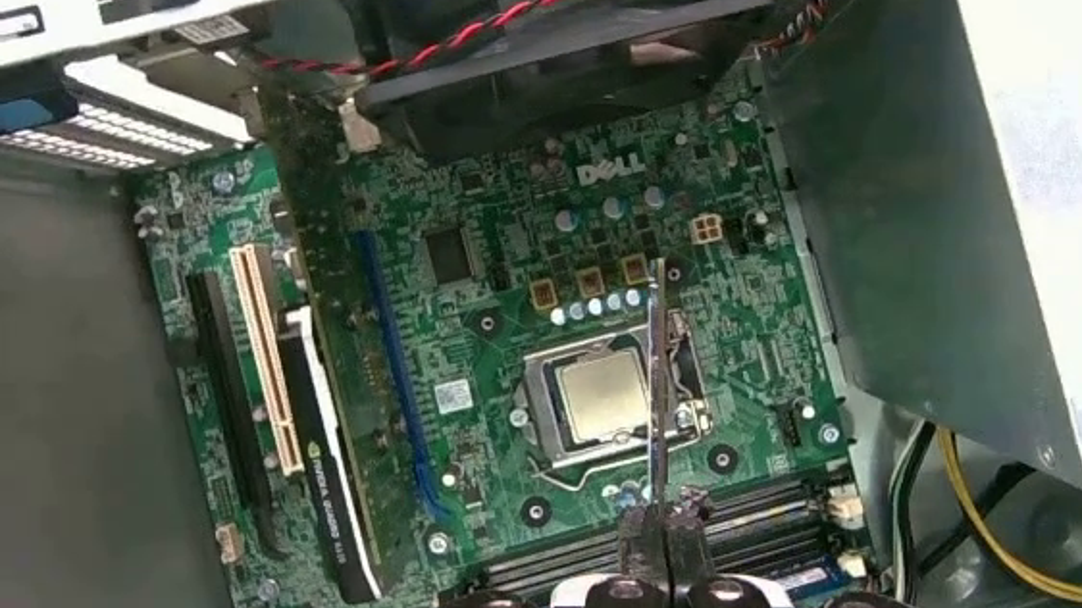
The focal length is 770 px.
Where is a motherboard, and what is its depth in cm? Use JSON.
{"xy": [409, 339], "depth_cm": 29.6}
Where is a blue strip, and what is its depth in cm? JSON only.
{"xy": [405, 381], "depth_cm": 28.6}
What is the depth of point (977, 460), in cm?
31.5
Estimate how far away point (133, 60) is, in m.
0.19
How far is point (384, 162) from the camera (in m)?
0.30
